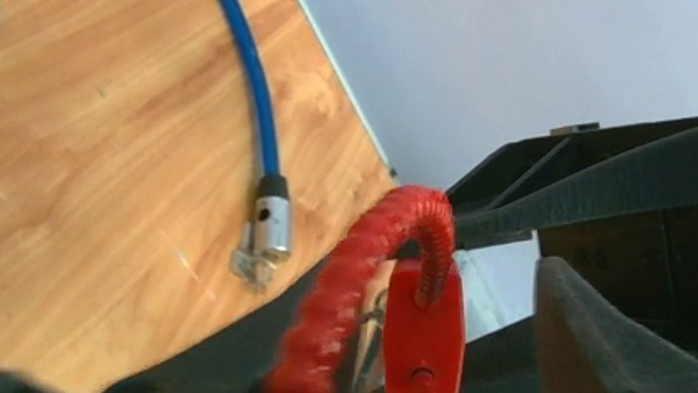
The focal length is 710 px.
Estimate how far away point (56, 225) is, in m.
0.35
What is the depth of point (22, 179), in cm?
33.6
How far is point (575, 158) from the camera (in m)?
0.22
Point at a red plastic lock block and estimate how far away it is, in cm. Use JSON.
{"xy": [421, 331], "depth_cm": 15.6}
